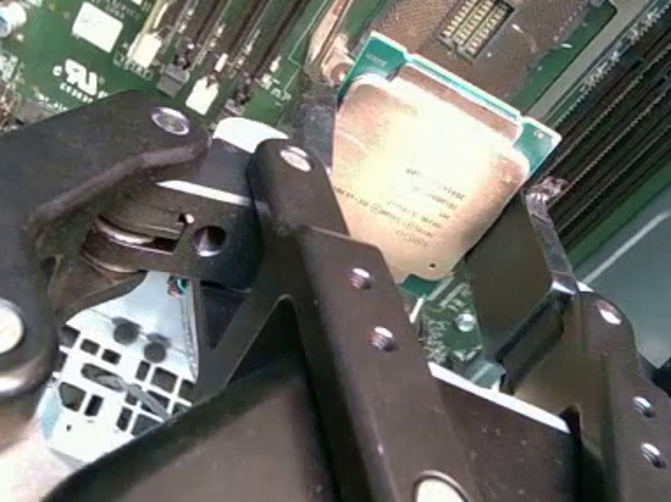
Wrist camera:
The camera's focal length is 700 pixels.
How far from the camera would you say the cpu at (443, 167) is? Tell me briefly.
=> Estimated at 14.1 centimetres.
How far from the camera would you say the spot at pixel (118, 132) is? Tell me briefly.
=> Estimated at 9.3 centimetres.
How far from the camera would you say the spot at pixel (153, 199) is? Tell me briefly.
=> Estimated at 9.8 centimetres.
